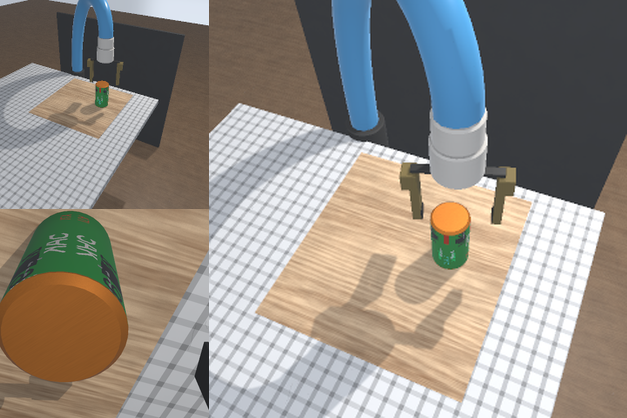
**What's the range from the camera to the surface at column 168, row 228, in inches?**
9.6 inches

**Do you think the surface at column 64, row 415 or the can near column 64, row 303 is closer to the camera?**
the can near column 64, row 303

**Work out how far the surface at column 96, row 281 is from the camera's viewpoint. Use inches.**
5.3 inches

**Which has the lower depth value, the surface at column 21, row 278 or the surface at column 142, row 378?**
the surface at column 21, row 278

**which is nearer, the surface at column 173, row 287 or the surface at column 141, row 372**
the surface at column 173, row 287

